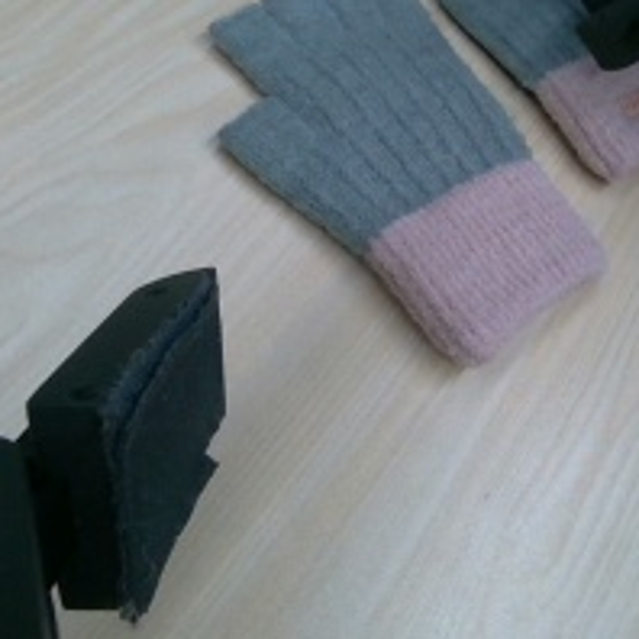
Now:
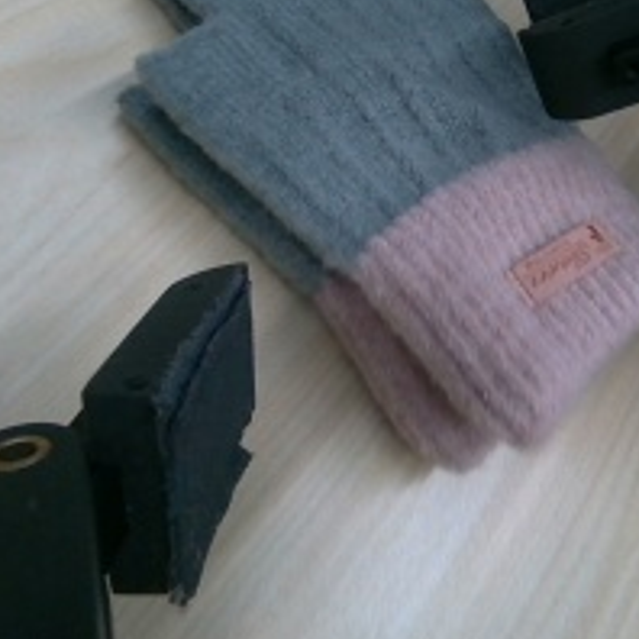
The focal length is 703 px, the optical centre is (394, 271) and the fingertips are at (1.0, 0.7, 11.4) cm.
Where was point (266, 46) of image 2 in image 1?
[303, 111]
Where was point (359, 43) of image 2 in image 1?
[369, 98]
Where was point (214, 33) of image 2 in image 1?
[266, 105]
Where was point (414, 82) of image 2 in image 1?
[409, 125]
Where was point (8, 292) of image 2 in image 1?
[163, 265]
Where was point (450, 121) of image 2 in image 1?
[435, 152]
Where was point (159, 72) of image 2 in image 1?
[233, 137]
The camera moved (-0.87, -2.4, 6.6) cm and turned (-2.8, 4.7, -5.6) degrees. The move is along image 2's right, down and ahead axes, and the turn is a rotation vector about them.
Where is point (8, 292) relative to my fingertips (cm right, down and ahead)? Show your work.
Match in image 1: (163, 265)
Lens distortion: small
Corrected for the turn = (163, 265) rotated by (2.8, -4.7, 5.6) degrees = (100, 204)
Parallax in x = 100 - 8 = 92 px
Pixels from centre = 100 - 394 = -294 px
Depth = (focal length × move right - pixels from centre × move ahead) / parallax = (703 × (-0.87) - (-294) × 6.6) / 92 = (-611.61 - (-1940.4)) / 92 = 1328.79 / 92 = 14.4 cm
Right of the camera = (x - centre x) × depth / focal length = (8 - 394) × 14.4 / 703 = -7.9 cm
Down from the camera = (y - centre y) × depth / focal length = (292 - 271) × 14.4 / 703 = 0.4 cm
Offset = (right, down, depth) - fingertips = (-7.9, 0.4, 14.4) - (1.0, 0.7, 11.4) = (-8.9, -0.3, 3.0) cm
Between the fingers? no
